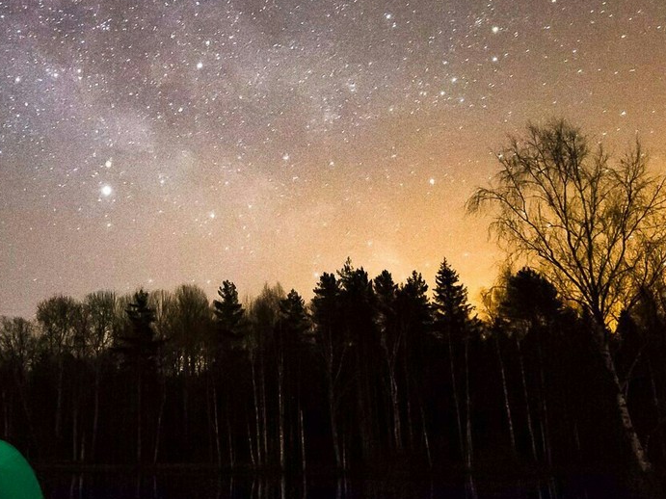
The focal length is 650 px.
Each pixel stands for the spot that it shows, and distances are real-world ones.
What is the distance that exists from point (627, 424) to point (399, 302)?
29.9m

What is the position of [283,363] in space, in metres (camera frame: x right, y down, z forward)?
(-4.26, 8.75, 50.65)

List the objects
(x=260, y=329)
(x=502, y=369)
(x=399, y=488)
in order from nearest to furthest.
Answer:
(x=399, y=488), (x=502, y=369), (x=260, y=329)

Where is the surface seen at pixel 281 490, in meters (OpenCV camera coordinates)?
(-2.58, 10.61, 29.64)

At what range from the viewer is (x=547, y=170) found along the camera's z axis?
68.1 feet

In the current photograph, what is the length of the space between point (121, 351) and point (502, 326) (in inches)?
1135

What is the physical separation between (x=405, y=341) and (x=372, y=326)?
8.58 ft

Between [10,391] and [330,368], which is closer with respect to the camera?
[330,368]

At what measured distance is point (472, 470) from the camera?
42.9 m

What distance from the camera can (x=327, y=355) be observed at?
162 feet

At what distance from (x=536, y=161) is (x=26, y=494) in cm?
1711

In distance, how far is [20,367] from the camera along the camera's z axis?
57.2 meters

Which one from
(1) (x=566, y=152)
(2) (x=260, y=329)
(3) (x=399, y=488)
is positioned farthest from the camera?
(2) (x=260, y=329)

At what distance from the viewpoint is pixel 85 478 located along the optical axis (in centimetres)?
3509

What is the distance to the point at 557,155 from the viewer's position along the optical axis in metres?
20.6

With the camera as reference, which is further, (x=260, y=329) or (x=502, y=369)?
(x=260, y=329)

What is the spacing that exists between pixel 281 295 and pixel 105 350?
53.5 ft

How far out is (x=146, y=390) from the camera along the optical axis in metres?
55.0

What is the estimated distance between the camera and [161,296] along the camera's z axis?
59.5 metres

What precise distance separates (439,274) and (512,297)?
11886 mm

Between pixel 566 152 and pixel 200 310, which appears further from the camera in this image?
pixel 200 310

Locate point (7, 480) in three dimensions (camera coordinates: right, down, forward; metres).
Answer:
(-4.22, 2.99, 7.99)

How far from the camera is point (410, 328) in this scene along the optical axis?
168 feet
